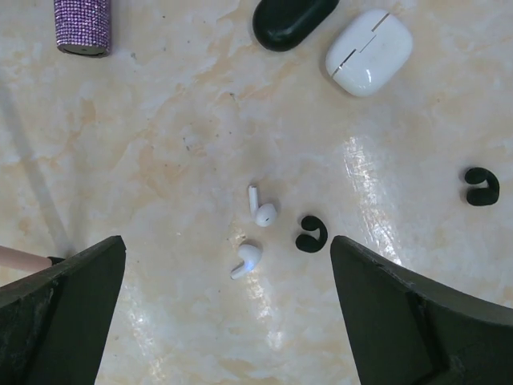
Prompt: What side-to-side motion aligns the claw with the charging case seen at (x=369, y=51) in centimeters?
Response: 9.1 right

Prompt: Relative to the hand, does the white earbud seen at (x=263, y=212) fall on the left or right?
Response: right

Prompt: Robot, how far forward along the gripper's axis is the charging case seen at (x=369, y=51) from your fingertips in centimeters?
Response: 13.5

Prompt: So how far away from us is the white earbud seen at (x=263, y=212) in this picture in centimeters?
Response: 25.6

